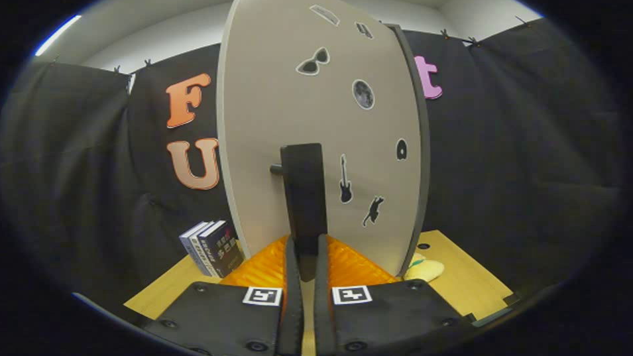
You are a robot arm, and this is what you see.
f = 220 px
Give me the depth of the surface at (196, 156).
It's 98.7 cm away.
Give me the depth of the surface at (219, 261).
It's 71.0 cm away.
Give me the depth of the surface at (164, 203).
It's 104.8 cm away.
